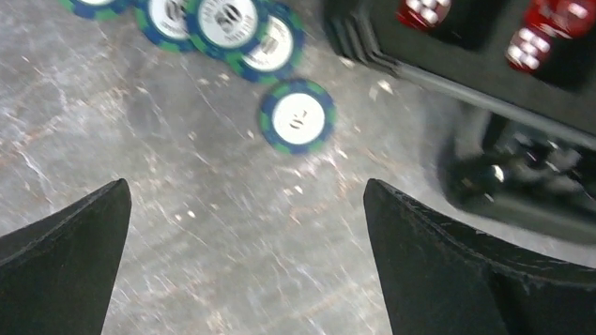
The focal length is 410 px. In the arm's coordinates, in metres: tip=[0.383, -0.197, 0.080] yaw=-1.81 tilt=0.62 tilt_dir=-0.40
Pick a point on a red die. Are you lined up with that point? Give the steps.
Red die: pixel (423, 9)
Going straight down, the gripper lands at: (233, 141)
Error right in the picture ≈ 0.073 m
Error up in the picture ≈ 0.064 m
Picture right, in the arm's axes = (cos(yaw), sin(yaw)) = (cos(-1.81), sin(-1.81)) = (-0.237, -0.972)
Picture up, in the arm's axes = (-sin(yaw), cos(yaw)) = (0.972, -0.237)
Move = error right * picture right + error up * picture up = 0.073 * (-0.237, -0.972) + 0.064 * (0.972, -0.237) = (0.045, -0.086) m
New position = tip + move = (0.383, -0.197) + (0.045, -0.086) = (0.428, -0.283) m
Length of the move = sqrt(0.045^2 + (-0.086)^2) = 0.097 m
Lined up (within 0.02 m)? 0.097 >= 0.02, so no
